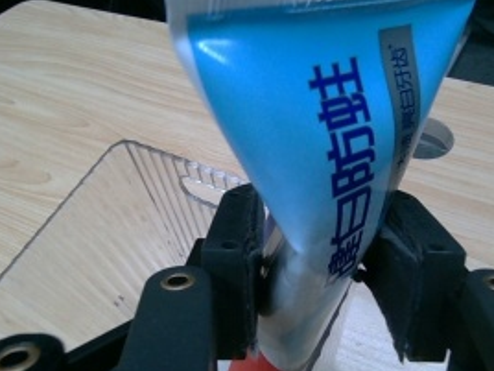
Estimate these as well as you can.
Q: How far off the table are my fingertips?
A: 13.1 cm
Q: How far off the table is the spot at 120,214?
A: 9.0 cm
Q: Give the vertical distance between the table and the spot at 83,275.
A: 8.1 cm
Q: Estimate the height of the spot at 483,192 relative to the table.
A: 0.0 cm
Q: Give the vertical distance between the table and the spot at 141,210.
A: 8.2 cm
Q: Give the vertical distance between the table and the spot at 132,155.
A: 11.0 cm
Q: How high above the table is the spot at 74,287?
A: 8.0 cm
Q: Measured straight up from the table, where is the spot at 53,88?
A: 0.0 cm
